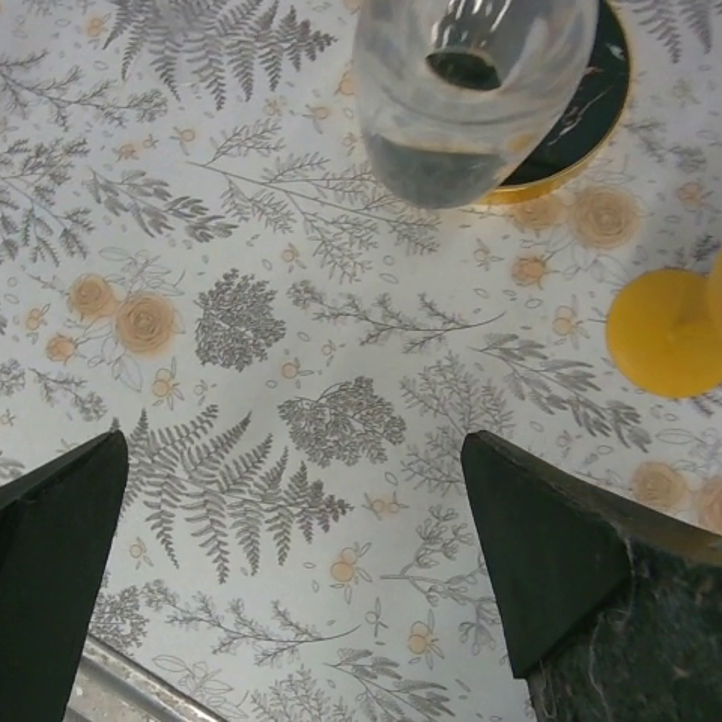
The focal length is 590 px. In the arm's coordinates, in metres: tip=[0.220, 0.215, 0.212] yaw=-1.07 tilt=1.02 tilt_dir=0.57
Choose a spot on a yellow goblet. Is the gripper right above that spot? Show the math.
Yellow goblet: pixel (682, 327)
Going straight down, the gripper lands at: (339, 446)
Gap right in the image ~ 0.200 m
Gap up in the image ~ 0.067 m
Image right, in the arm's axes = (cos(yaw), sin(yaw)) = (cos(-1.07), sin(-1.07)) = (0.480, -0.877)
Image up, in the arm's axes = (-sin(yaw), cos(yaw)) = (0.877, 0.480)
Move = gap right * image right + gap up * image up = 0.200 * (0.480, -0.877) + 0.067 * (0.877, 0.480) = (0.155, -0.143) m
Goal = tip + move = (0.220, 0.215) + (0.155, -0.143) = (0.375, 0.072) m
Distance to move = sqrt(0.155**2 + (-0.143)**2) = 0.211 m
Lined up (within 0.02 m)? 0.211 >= 0.02, so no
